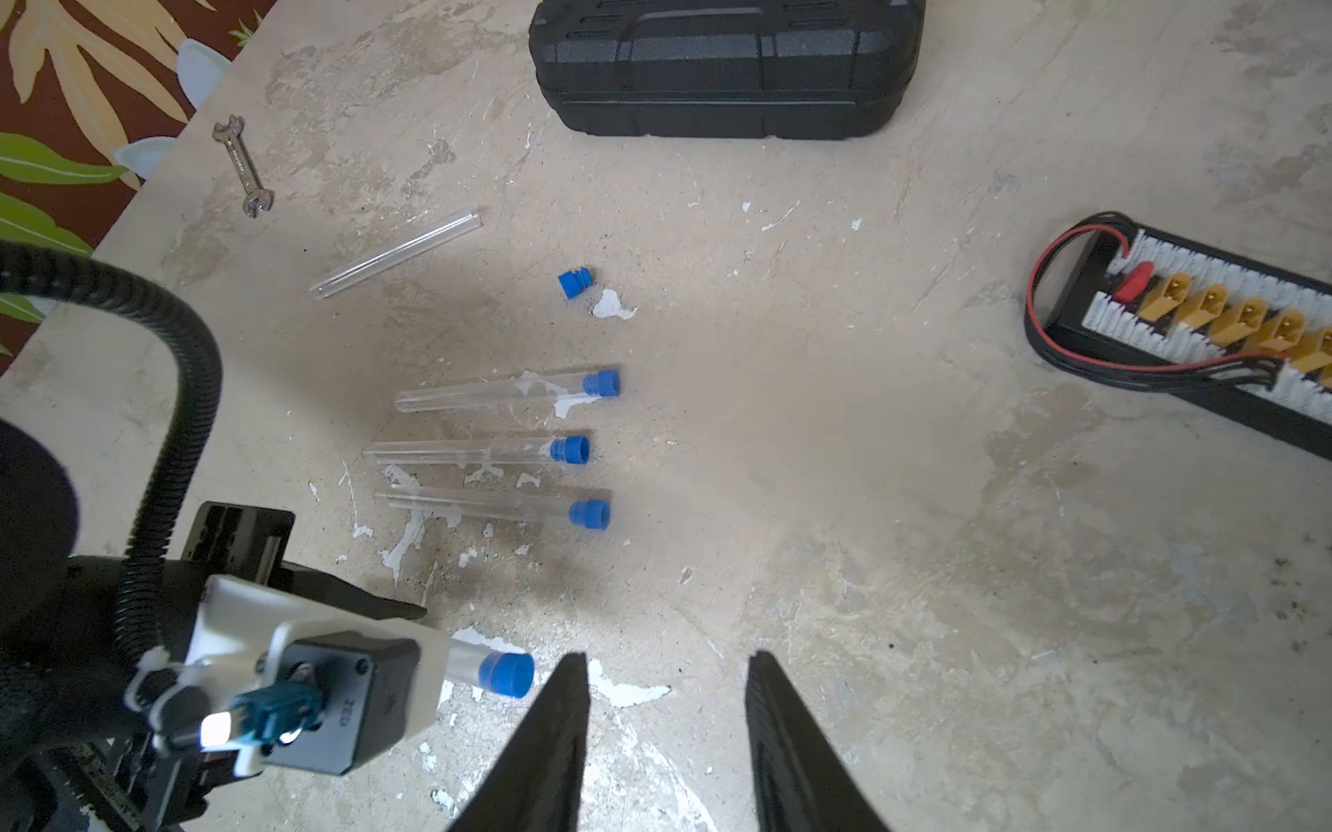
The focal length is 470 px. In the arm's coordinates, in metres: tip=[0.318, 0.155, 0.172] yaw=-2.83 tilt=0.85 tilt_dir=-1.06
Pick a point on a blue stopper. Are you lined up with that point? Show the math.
Blue stopper: at (571, 448)
Going straight down, the gripper lands at: (732, 636)
Offset right in the picture ≈ -0.090 m
Offset up in the picture ≈ 0.094 m
Picture right, in the arm's axes = (cos(yaw), sin(yaw)) = (cos(-2.83), sin(-2.83)) = (-0.952, -0.307)
Picture up, in the arm's axes = (-sin(yaw), cos(yaw)) = (0.307, -0.952)
Move = offset right × picture right + offset up × picture up = -0.090 × (-0.952, -0.307) + 0.094 × (0.307, -0.952) = (0.115, -0.062) m
Goal = tip + move = (0.318, 0.155) + (0.115, -0.062) = (0.433, 0.093) m
Length of the move = √(0.115² + (-0.062)²) = 0.131 m
Lined up (within 0.02 m)? 0.131 ≥ 0.02, so no
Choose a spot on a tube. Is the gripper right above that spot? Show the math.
Tube: at (465, 220)
Going straight down, the gripper lands at: (732, 636)
Offset right in the picture ≈ -0.193 m
Offset up in the picture ≈ 0.271 m
Picture right, in the arm's axes = (cos(yaw), sin(yaw)) = (cos(-2.83), sin(-2.83)) = (-0.952, -0.307)
Picture up, in the arm's axes = (-sin(yaw), cos(yaw)) = (0.307, -0.952)
Move = offset right × picture right + offset up × picture up = -0.193 × (-0.952, -0.307) + 0.271 × (0.307, -0.952) = (0.267, -0.199) m
Goal = tip + move = (0.318, 0.155) + (0.267, -0.199) = (0.585, -0.044) m
Length of the move = √(0.267² + (-0.199)²) = 0.333 m
Lined up (within 0.02 m)? 0.333 ≥ 0.02, so no
